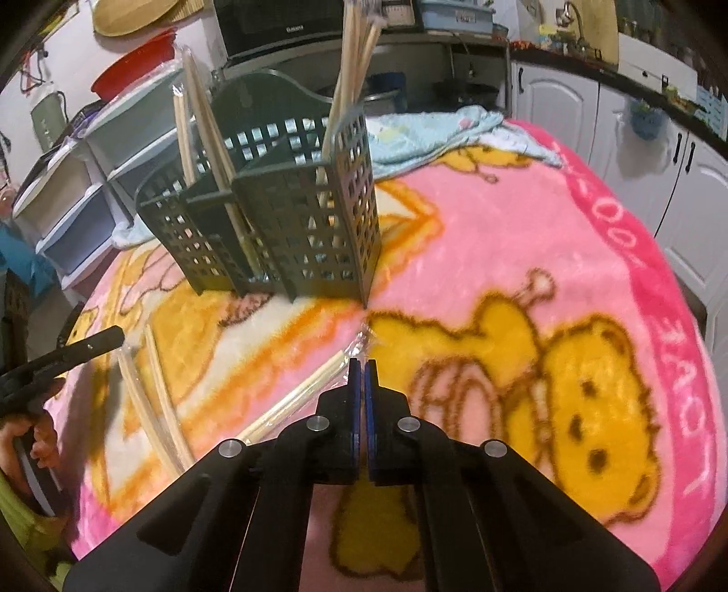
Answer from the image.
[request] How far is the dark green slotted utensil holder at column 282, row 232 from where the picture was taken? (Unit: cm) Answer in a sentence.
[reply] The dark green slotted utensil holder at column 282, row 232 sits about 16.1 cm away.
[request] what's the real distance the dark green slotted utensil holder at column 282, row 232 to the crumpled light blue cloth at column 432, row 132
(Unit: cm) Answer in a sentence.
[reply] They're about 30.6 cm apart.
[request] From where this photo was taken, how far away is the crumpled light blue cloth at column 432, row 132? (Unit: cm) Tell me briefly.
[reply] Around 34.0 cm.
[request] What's the distance between the spot at pixel column 478, row 163 and the spot at pixel column 577, row 277? (Unit: cm) Tell me briefly.
[reply] Somewhere around 20.7 cm.
[request] distance from camera to the spot at pixel column 374, row 167? (Unit: cm) Answer in a sentence.
[reply] Its depth is about 30.4 cm.
[request] Camera distance of the spot at pixel column 478, row 163? (Unit: cm) Tell me briefly.
[reply] 30.6 cm or so.
